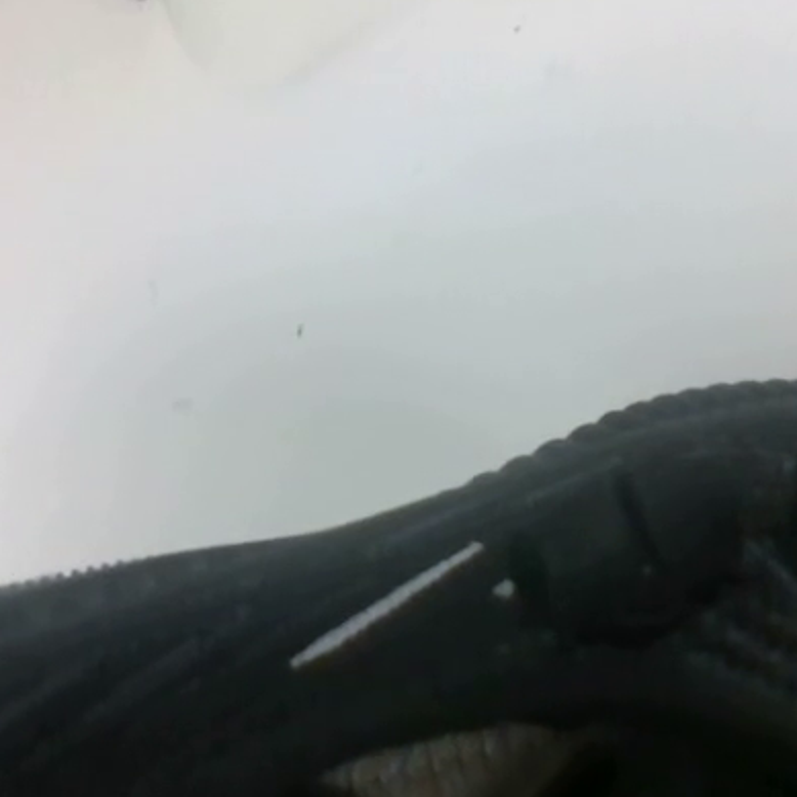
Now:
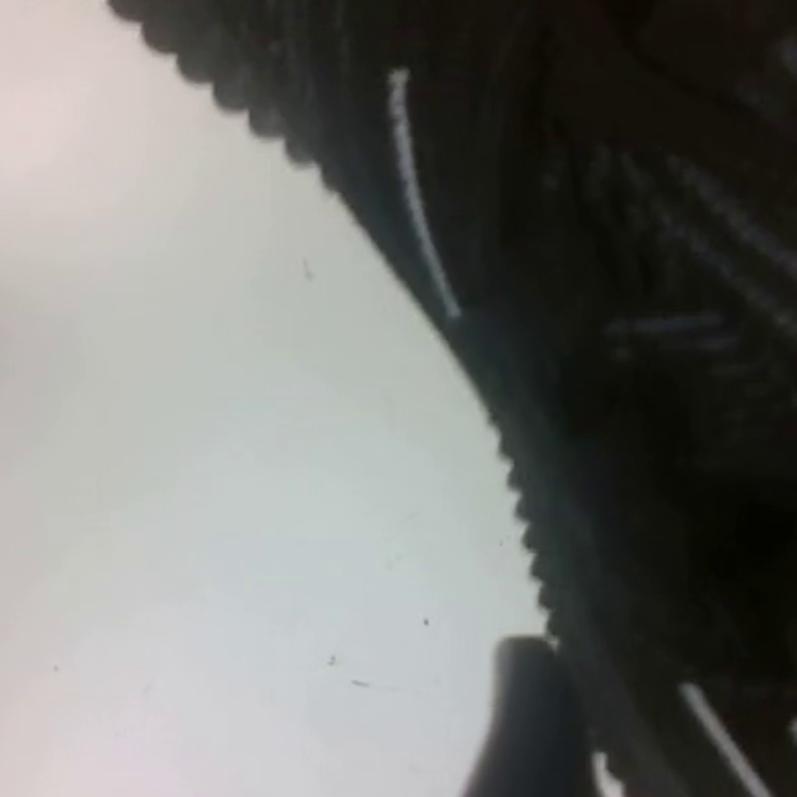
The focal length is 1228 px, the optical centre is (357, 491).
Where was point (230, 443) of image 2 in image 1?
out of view
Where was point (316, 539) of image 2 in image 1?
out of view
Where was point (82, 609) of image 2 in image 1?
out of view
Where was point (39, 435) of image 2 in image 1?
out of view
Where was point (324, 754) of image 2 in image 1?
out of view
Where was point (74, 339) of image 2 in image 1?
out of view
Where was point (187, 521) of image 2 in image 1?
out of view
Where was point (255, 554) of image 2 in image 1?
out of view
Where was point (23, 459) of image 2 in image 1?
out of view
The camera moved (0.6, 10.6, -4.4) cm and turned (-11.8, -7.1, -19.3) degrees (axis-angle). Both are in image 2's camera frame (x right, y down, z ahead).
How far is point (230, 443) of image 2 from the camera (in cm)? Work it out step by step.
Same point in image 1: out of view, so can't triangulate
Depth ~ 42.5 cm
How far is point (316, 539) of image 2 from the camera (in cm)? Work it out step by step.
Same point in image 1: out of view, so can't triangulate
Depth ~ 40.4 cm
